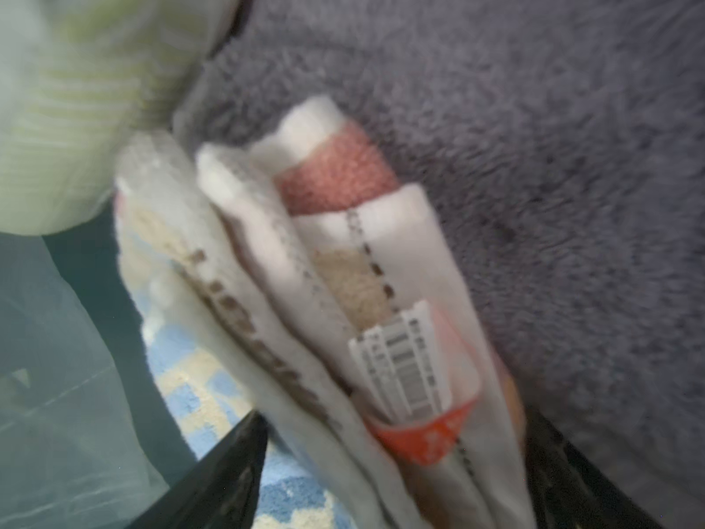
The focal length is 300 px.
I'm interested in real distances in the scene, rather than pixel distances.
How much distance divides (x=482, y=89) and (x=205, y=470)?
0.328 feet

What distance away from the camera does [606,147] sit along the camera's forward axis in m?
0.055

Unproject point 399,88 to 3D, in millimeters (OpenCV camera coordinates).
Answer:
(11, -36, 64)

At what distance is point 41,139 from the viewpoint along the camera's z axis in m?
0.083

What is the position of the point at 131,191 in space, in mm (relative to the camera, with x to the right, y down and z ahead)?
(-49, -15, 71)

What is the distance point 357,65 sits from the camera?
0.066 metres

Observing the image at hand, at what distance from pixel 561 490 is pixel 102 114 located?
14.2cm

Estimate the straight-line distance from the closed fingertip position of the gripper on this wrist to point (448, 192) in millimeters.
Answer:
72

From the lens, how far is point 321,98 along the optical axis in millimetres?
65

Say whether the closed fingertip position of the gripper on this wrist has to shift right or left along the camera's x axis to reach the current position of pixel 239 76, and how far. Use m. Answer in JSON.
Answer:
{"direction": "left", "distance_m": 0.037}

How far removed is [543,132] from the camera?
5.7 centimetres

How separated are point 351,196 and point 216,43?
0.049m

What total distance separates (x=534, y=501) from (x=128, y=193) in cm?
12.4

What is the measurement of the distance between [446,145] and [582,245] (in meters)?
0.038

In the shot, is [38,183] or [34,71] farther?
[38,183]

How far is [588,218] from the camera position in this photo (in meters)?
0.061

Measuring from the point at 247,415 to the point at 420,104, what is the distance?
84 mm

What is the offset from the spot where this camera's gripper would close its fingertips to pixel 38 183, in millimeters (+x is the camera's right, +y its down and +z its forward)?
(-103, -72, 3)

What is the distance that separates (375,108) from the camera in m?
0.066

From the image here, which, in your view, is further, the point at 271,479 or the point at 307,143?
the point at 271,479

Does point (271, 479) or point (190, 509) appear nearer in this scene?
point (190, 509)

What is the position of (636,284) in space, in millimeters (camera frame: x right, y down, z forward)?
(63, 4, 60)

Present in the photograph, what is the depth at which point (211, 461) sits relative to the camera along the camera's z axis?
0.252ft

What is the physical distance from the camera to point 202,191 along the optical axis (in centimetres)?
6.9
